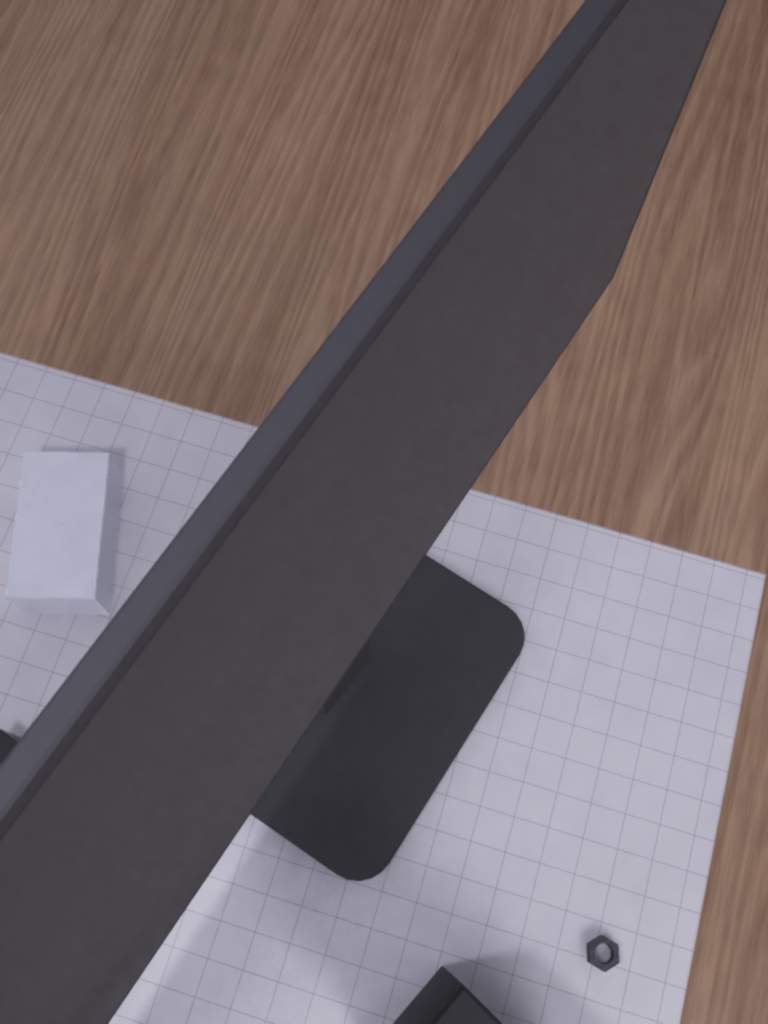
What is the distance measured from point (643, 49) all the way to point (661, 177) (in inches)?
53.89

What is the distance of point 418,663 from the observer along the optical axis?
76.4 centimetres

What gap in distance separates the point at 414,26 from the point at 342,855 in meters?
1.46

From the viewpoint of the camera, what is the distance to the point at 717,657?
78.0 centimetres

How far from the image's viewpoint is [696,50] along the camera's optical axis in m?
0.50

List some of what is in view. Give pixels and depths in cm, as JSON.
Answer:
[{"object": "nut", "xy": [613, 951], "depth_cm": 70.4}]

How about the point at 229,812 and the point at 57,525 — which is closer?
the point at 229,812

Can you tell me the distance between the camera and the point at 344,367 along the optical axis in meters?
0.28

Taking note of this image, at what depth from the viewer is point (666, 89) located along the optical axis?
0.49 meters

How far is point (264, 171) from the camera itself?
1664 mm

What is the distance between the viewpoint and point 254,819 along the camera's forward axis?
0.74m

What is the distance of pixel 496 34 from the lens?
5.777 ft

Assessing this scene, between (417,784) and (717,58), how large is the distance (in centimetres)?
146.6

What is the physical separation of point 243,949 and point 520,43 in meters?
1.51

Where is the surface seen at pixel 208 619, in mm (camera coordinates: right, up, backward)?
(-49, -30, -300)

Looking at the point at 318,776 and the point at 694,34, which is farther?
the point at 318,776

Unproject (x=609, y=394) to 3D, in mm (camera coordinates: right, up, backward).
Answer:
(323, 168, -1550)

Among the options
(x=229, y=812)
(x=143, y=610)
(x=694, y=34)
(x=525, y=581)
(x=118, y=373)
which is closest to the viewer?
(x=143, y=610)
